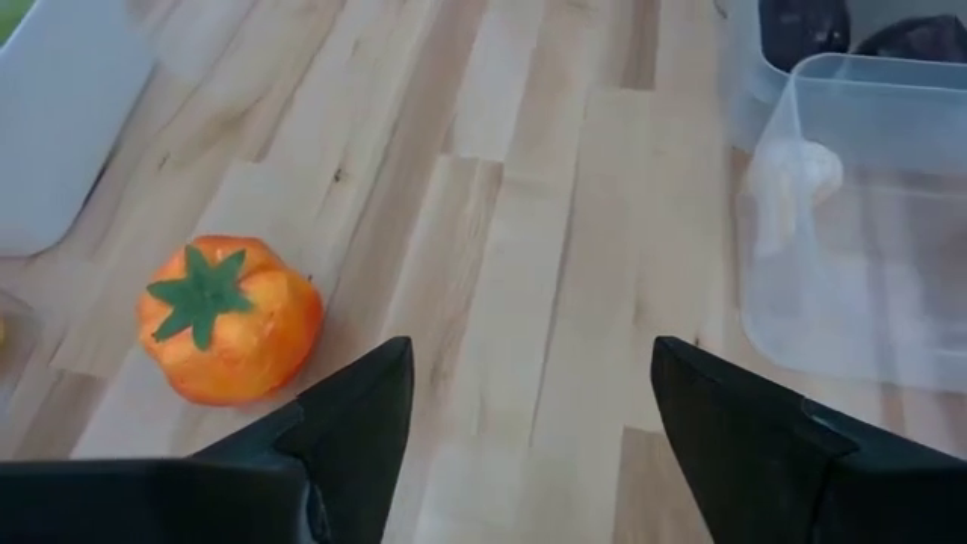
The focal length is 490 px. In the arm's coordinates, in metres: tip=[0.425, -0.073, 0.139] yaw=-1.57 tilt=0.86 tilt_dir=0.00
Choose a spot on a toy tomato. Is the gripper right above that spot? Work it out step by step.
Toy tomato: at (230, 307)
Where the gripper would land: (510, 462)
Offset right in the picture ≈ -0.119 m
Offset up in the picture ≈ 0.052 m
Picture right, in the arm's axes = (cos(yaw), sin(yaw)) = (cos(-1.57), sin(-1.57)) = (0.001, -1.000)
Picture up, in the arm's axes = (-sin(yaw), cos(yaw)) = (1.000, 0.001)
Move = offset right · picture right + offset up · picture up = -0.119 · (0.001, -1.000) + 0.052 · (1.000, 0.001) = (0.052, 0.119) m
Goal = tip + move = (0.425, -0.073) + (0.052, 0.119) = (0.477, 0.046) m
Length of the move = √(0.052² + 0.119²) = 0.130 m
Lined up (within 0.02 m)? 0.130 ≥ 0.02, so no
